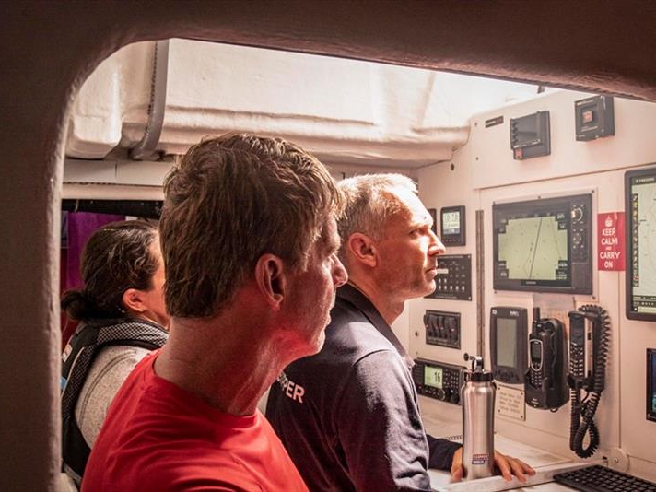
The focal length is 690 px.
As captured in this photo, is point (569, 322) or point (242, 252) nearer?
point (242, 252)

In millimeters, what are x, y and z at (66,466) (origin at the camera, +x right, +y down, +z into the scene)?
(-791, 668, 2070)

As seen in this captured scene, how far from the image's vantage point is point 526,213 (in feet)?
9.12

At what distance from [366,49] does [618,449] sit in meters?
2.08

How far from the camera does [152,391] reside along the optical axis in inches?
41.8

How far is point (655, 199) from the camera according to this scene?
2.27m

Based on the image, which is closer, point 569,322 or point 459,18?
point 459,18

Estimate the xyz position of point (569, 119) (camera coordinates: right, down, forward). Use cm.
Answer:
(91, -48, 261)

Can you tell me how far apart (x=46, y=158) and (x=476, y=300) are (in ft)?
8.63

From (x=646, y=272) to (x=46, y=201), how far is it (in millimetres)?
2127

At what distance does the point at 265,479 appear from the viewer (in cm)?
105

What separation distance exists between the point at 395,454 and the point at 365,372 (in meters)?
0.20

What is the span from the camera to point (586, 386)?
8.06ft

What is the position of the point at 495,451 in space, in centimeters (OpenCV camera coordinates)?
(58, 71, 238)

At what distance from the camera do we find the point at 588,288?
8.24 feet

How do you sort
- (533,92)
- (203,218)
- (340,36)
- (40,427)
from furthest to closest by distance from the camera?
1. (533,92)
2. (203,218)
3. (340,36)
4. (40,427)

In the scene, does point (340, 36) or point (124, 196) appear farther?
point (124, 196)

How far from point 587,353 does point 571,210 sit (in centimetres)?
53

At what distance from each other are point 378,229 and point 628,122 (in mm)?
990

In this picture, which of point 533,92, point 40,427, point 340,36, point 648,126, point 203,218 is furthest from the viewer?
point 533,92

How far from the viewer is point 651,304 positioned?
2.27 meters

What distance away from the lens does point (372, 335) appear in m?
1.75

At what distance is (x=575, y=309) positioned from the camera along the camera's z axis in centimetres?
257
